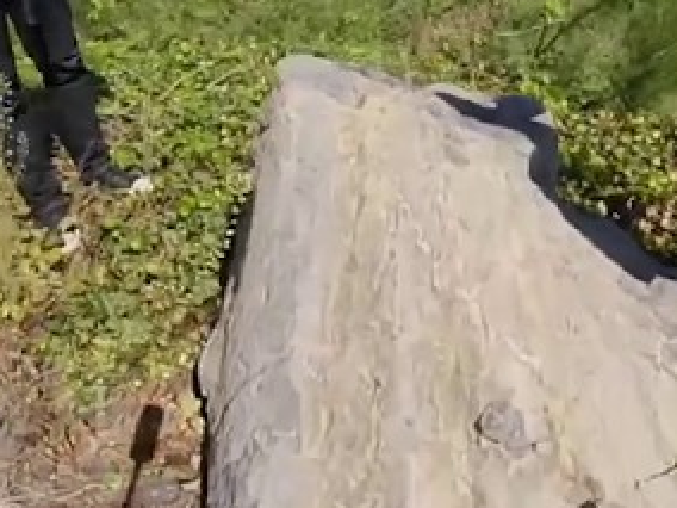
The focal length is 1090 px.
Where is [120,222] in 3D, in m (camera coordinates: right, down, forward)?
(-0.62, -0.09, 3.10)

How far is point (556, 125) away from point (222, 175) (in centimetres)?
100

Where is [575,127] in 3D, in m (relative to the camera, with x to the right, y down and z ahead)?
(0.72, -0.39, 3.29)

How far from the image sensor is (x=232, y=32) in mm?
3438

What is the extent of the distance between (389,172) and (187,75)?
1.02 m

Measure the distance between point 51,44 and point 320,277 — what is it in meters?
1.00

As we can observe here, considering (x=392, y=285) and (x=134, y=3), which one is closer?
(x=392, y=285)

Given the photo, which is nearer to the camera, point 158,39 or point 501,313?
point 501,313

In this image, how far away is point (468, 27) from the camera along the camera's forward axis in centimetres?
334

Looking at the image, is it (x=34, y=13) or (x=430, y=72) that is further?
(x=430, y=72)

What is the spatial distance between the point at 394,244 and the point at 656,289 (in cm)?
66

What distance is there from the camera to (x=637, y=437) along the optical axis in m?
2.29

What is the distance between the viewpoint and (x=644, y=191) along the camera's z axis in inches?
123

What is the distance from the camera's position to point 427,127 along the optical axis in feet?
9.33

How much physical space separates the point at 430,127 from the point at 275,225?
0.55 m

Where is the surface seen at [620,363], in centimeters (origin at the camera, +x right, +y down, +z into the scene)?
(63, 24, 242)

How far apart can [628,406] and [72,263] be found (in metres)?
1.56

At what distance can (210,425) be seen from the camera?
96.9 inches

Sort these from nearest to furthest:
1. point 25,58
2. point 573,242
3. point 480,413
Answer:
point 480,413, point 573,242, point 25,58

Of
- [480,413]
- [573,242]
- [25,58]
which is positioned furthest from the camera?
[25,58]

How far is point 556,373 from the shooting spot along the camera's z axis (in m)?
2.36

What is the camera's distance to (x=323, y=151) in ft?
8.89

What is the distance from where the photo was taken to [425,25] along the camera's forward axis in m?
3.35
